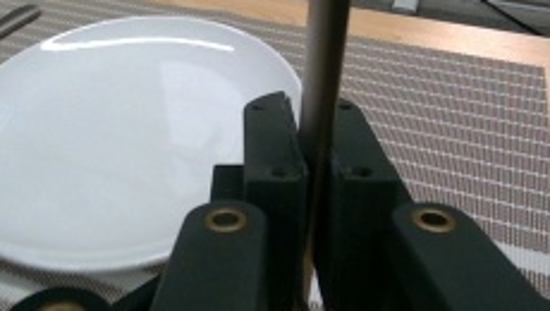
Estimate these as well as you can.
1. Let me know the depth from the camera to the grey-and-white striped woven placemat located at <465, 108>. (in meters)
Approximately 0.314 meters.
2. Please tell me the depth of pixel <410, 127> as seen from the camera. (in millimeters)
I'd say 303 millimeters.
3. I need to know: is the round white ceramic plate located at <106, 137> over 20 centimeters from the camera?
yes
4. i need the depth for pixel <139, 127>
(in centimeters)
Around 29.8 centimeters.
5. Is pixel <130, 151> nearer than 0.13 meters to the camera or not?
no
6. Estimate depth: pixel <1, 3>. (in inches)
Its depth is about 16.2 inches.
